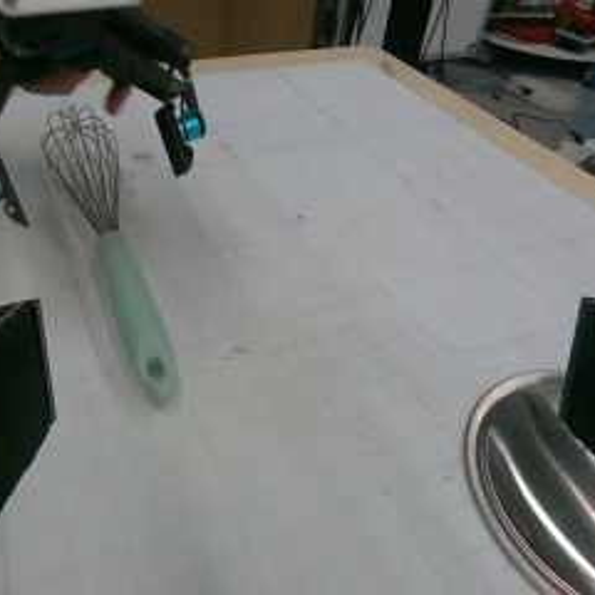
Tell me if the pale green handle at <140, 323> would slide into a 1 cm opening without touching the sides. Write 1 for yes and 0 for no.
0
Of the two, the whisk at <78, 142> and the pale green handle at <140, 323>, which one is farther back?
My answer is the whisk.
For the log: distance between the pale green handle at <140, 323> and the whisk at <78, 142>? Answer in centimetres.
approx 26.6 cm
